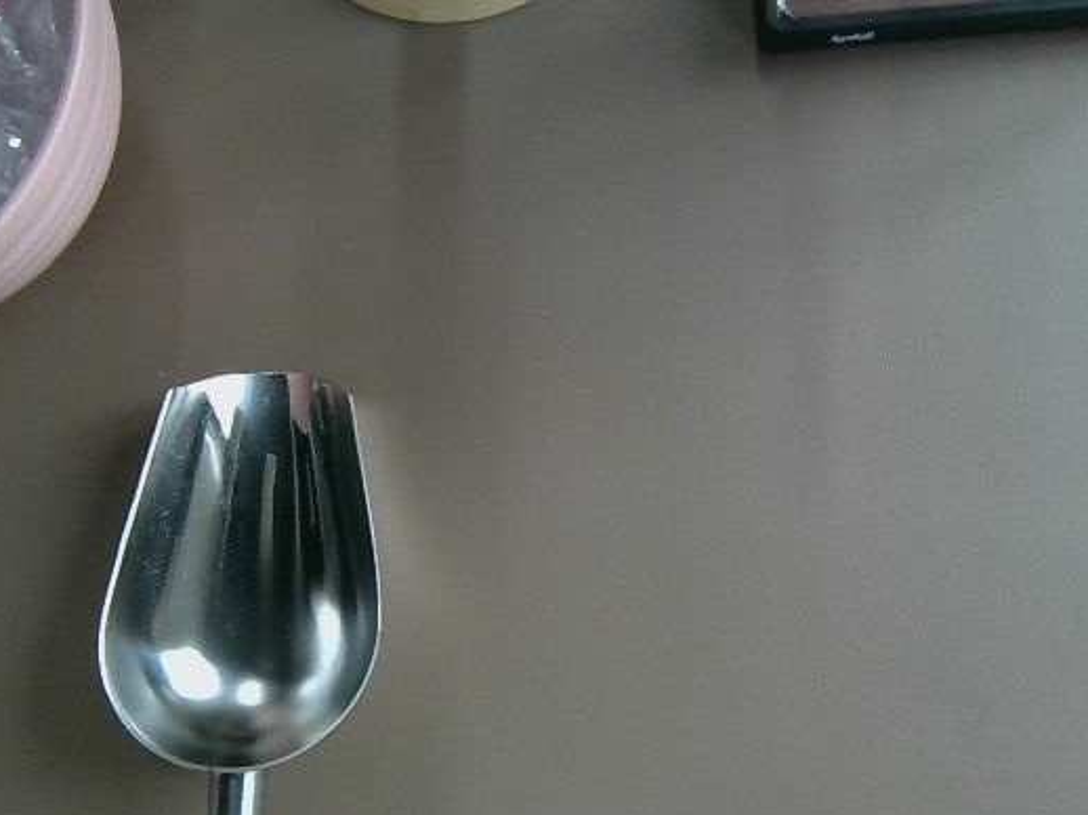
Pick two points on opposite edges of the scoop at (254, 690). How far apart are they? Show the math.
Actual size ≈ 8.8 cm
Edges: (98, 650), (344, 714)
Size in the image = sqrt((344 - 98)^2 + (714 - 650)^2) = 254 px
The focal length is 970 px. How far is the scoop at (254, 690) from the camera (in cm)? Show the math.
Distance from the camera = focal length * actual size / size in the image = 970 * 8.8 / 254 = 33.6 cm
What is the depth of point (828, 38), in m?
0.368
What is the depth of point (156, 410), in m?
0.378
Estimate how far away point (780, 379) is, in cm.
37.0
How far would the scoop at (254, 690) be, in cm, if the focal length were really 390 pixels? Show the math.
Distance from the camera = focal length * actual size / size in the image = 390 * 8.8 / 254 = 13.5 cm
